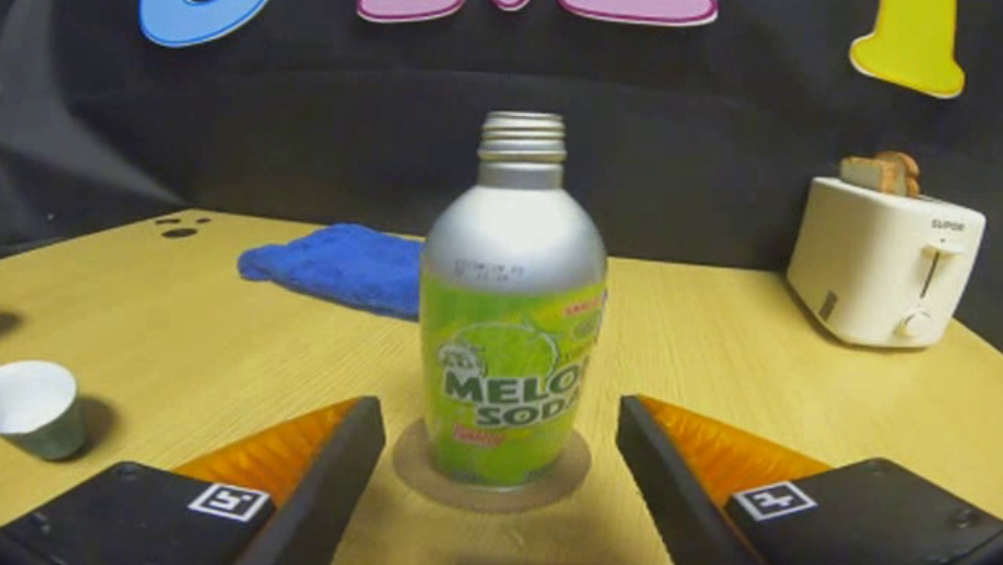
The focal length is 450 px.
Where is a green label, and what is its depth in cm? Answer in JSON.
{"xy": [508, 344], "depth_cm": 13.9}
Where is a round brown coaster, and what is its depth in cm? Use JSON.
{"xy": [494, 501], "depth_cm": 16.7}
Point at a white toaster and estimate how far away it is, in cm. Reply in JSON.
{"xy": [846, 270], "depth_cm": 28.0}
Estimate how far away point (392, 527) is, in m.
0.15
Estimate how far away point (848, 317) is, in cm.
27.3
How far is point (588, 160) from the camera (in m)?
0.44
